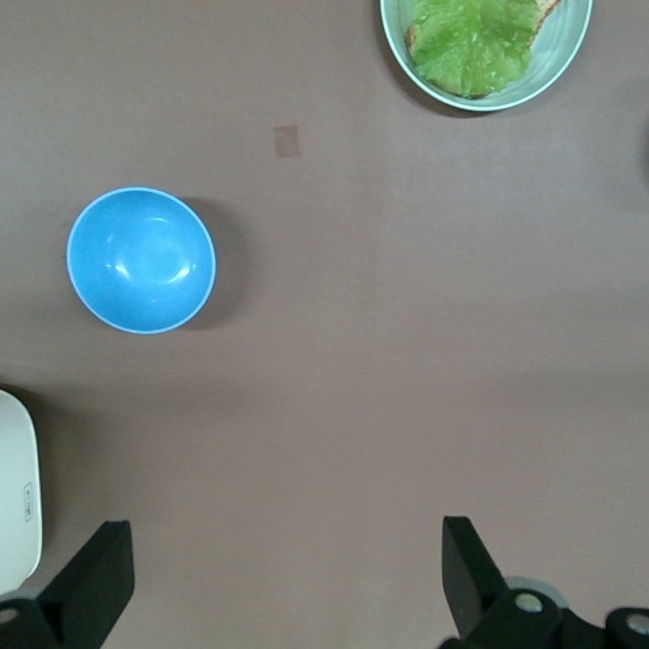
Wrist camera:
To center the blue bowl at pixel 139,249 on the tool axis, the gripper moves 17.6 centimetres to the left and 11.1 centimetres up.
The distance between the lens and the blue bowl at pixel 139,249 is 52.9 centimetres.
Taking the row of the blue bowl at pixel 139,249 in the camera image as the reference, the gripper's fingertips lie below it.
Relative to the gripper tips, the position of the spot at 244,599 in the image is lower.
